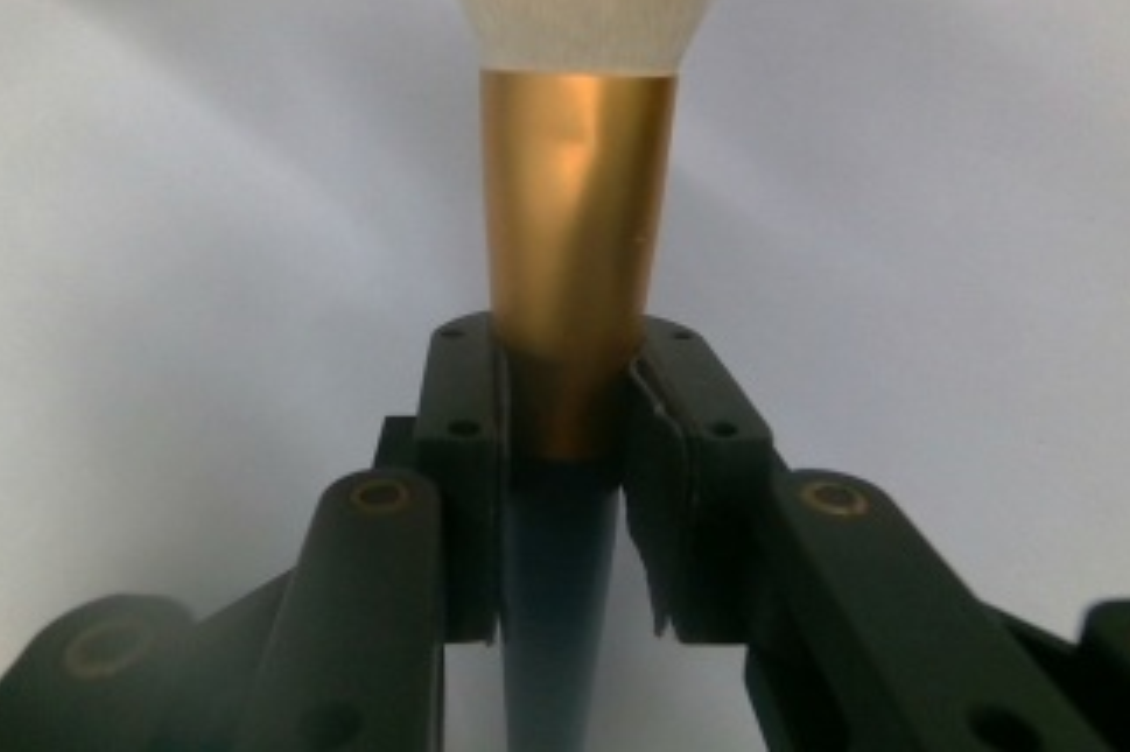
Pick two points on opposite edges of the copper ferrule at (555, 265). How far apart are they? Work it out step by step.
True span ≈ 1.6 cm
Edges: (491, 265), (648, 265)
Apparent span = 648 - 491 = 157 px
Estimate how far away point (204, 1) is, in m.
0.14
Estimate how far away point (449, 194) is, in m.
0.14
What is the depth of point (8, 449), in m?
0.14
